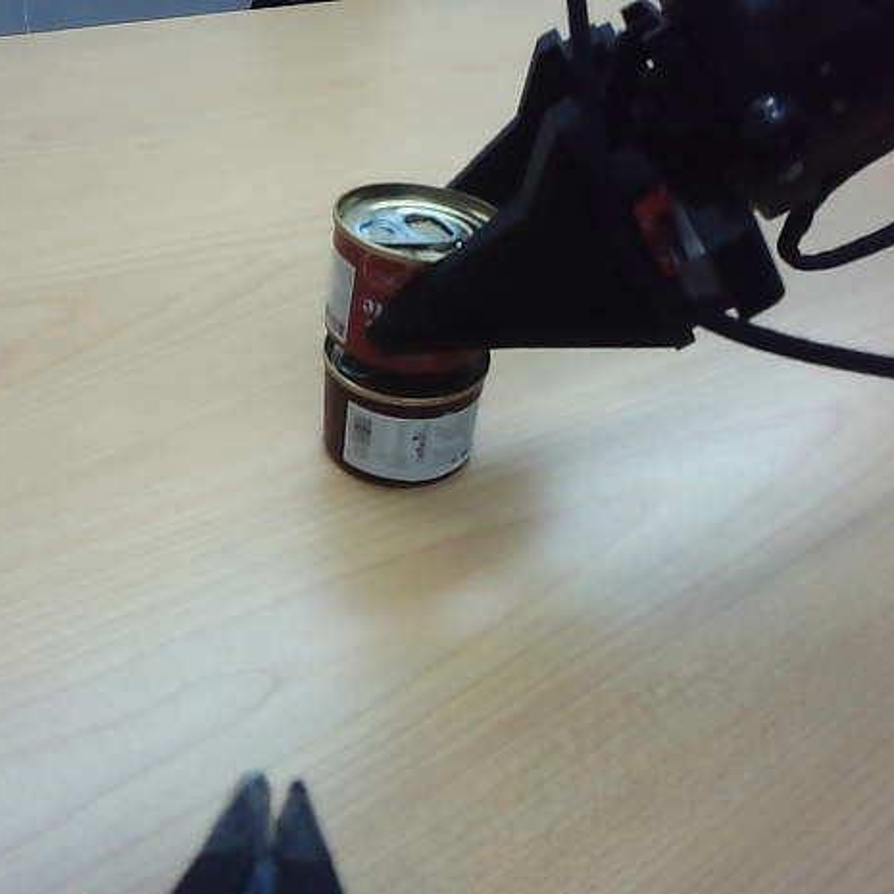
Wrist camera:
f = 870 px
- fingertip centering move for the top can at pixel (393, 270): 1.7 centimetres to the right, then 0.9 centimetres up
- the bottom can at pixel (400, 429) along-axis distance ahead of gripper: 18.1 centimetres
- the top can at pixel (393, 270) depth from viewpoint: 24.3 centimetres
- the bottom can at pixel (400, 429) horizontal side vs hand: Right
